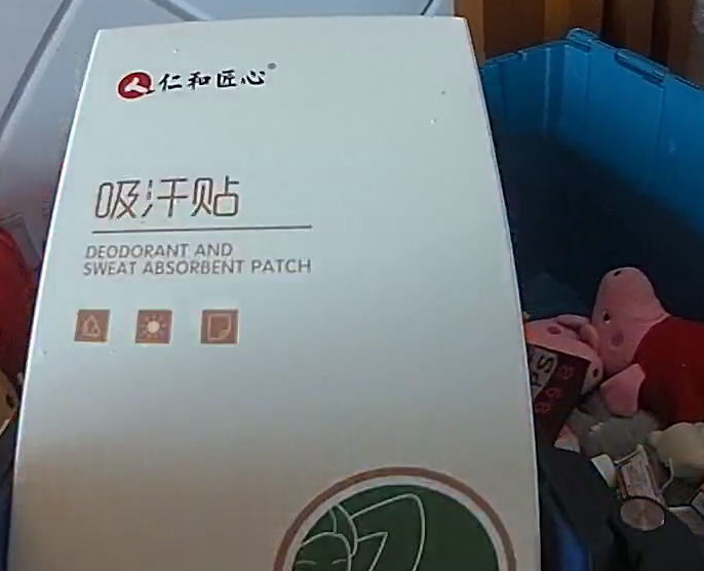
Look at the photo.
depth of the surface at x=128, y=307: 91 mm
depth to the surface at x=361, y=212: 97 mm
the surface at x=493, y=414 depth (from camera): 86 mm
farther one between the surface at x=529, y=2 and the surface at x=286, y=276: the surface at x=529, y=2
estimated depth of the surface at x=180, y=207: 97 mm
